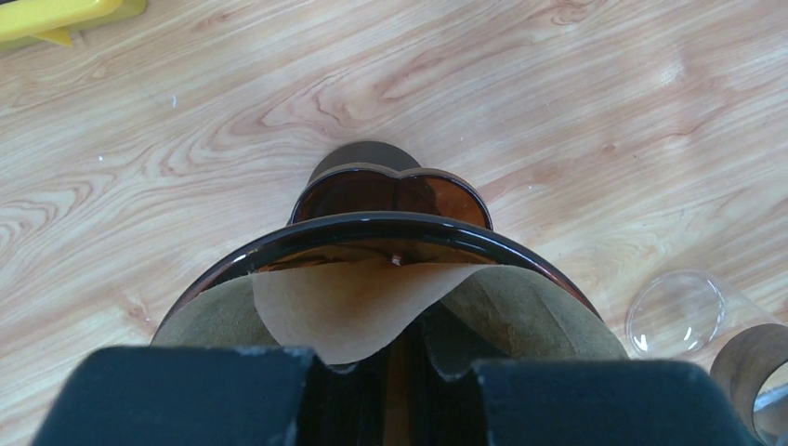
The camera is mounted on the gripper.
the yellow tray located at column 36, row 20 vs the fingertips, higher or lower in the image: Higher.
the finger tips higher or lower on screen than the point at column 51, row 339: Higher.
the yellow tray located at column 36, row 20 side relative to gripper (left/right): Left.
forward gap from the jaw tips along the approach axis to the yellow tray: 119mm.
